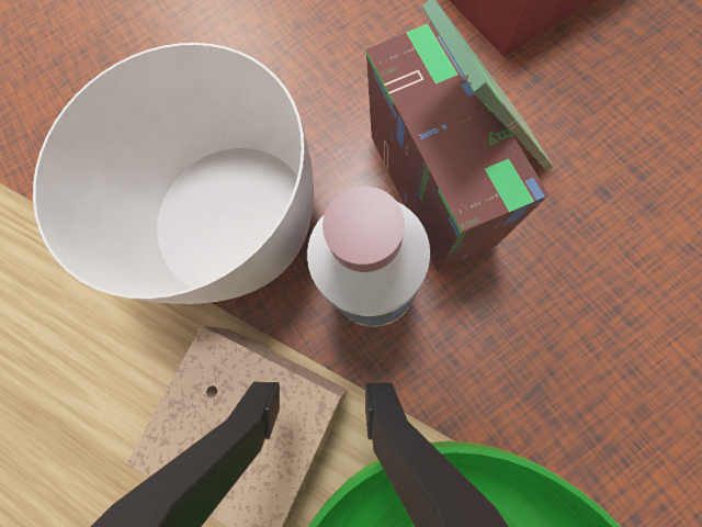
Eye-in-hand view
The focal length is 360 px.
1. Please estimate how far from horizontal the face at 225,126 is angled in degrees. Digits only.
75
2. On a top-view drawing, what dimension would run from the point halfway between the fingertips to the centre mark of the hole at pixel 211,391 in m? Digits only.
0.069
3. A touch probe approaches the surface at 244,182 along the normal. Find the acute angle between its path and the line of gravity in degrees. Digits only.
0
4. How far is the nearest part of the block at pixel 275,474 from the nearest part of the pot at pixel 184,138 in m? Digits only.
0.013
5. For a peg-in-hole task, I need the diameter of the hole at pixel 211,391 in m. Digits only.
0.006
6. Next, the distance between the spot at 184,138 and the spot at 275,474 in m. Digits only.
0.231
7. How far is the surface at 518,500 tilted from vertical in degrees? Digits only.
50
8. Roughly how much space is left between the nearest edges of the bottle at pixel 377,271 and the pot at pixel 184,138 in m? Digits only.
0.015
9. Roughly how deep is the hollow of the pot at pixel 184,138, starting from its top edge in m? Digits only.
0.083
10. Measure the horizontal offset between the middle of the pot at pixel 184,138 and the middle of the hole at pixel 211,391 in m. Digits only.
0.119
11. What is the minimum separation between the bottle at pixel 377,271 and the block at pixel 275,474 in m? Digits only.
0.040
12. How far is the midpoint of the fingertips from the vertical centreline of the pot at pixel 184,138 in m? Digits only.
0.143
